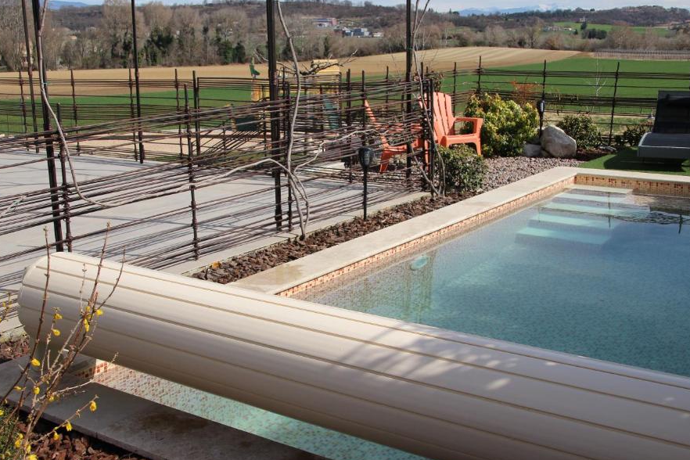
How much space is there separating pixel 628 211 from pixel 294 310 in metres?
6.94

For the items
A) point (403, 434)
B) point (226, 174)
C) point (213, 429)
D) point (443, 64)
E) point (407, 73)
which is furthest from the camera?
point (443, 64)

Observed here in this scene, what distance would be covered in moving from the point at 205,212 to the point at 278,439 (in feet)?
15.6

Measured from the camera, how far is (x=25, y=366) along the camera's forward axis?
408 centimetres

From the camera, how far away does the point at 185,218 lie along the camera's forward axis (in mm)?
8039

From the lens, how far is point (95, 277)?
3694 millimetres

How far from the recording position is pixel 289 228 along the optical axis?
7325 millimetres

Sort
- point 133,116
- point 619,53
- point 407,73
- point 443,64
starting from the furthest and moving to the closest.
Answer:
1. point 619,53
2. point 443,64
3. point 133,116
4. point 407,73

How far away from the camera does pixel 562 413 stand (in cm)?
249

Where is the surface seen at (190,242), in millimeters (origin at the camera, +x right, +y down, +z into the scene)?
(-1302, 102, 6382)

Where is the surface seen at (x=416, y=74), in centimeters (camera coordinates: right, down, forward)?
(91, -198, 964)

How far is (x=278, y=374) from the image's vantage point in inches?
119

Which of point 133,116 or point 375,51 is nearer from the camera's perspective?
point 133,116

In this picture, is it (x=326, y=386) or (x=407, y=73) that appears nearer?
(x=326, y=386)

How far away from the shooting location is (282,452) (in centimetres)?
324

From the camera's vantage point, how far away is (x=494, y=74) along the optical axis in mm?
16735

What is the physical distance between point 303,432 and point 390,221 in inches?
171

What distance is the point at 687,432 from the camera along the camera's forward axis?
2.33m

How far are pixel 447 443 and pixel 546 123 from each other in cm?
1401

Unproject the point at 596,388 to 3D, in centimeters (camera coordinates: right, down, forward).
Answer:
(84, 53, 252)

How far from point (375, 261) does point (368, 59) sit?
3130 centimetres

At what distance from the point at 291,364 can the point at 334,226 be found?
4650mm

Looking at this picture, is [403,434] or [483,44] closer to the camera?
[403,434]
